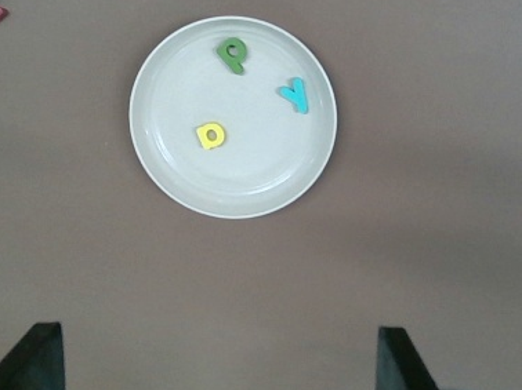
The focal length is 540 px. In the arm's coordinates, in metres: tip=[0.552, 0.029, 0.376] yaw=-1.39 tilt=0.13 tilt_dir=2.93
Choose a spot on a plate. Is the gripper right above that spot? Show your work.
Plate: at (234, 141)
Going straight down, the gripper lands at: (265, 113)
Gap right in the image ≈ -0.032 m
Gap up in the image ≈ -0.029 m
Image right, in the arm's axes = (cos(yaw), sin(yaw)) = (cos(-1.39), sin(-1.39)) = (0.180, -0.984)
Image up, in the arm's axes = (-sin(yaw), cos(yaw)) = (0.984, 0.180)
Move = gap right · image right + gap up · image up = -0.032 · (0.180, -0.984) + (-0.029) · (0.984, 0.180) = (-0.034, 0.026) m
New position = tip + move = (0.552, 0.029) + (-0.034, 0.026) = (0.518, 0.055) m
Distance to move = √((-0.034)² + 0.026²) = 0.043 m
Lined up (within 0.02 m)? 0.043 ≥ 0.02, so no
